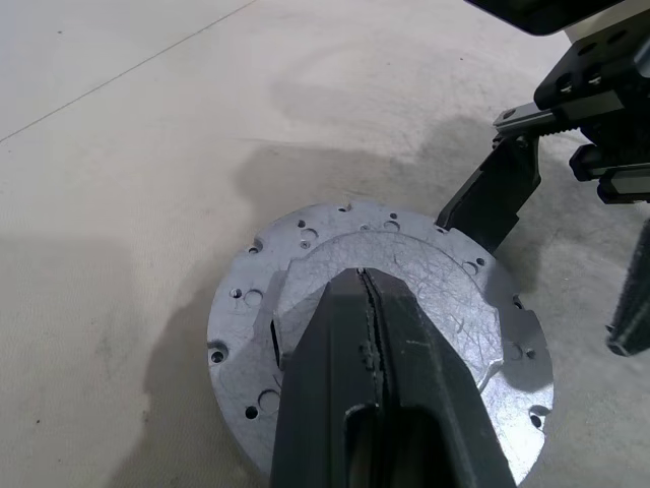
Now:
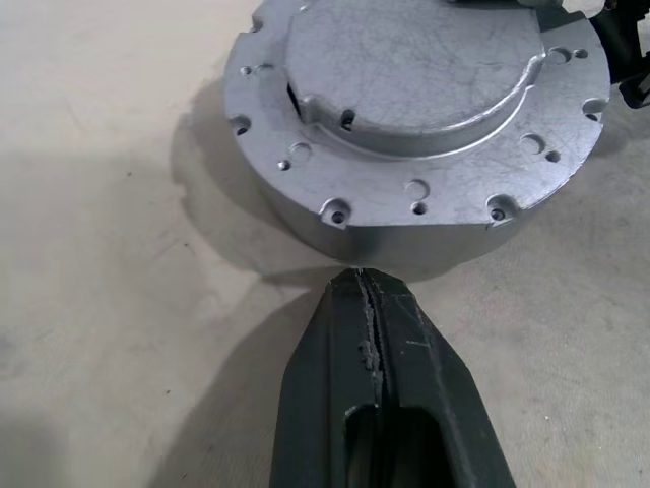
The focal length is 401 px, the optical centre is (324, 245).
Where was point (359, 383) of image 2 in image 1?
on the gripper
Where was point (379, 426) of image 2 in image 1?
on the gripper
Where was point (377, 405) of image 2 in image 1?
on the gripper
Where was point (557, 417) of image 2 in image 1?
out of view
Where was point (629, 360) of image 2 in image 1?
out of view
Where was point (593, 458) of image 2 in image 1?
out of view
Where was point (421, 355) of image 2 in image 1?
on the gripper
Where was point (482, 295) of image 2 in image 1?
out of view
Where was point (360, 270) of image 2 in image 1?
on the gripper
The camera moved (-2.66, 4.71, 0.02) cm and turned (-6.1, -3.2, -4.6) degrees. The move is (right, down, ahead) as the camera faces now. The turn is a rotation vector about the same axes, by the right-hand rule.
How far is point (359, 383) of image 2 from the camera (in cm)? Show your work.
In image 1: it moves with the camera, so can't triangulate
Estimated depth ~ 6.0 cm
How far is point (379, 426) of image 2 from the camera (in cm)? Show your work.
In image 1: it moves with the camera, so can't triangulate
Estimated depth ~ 5.7 cm
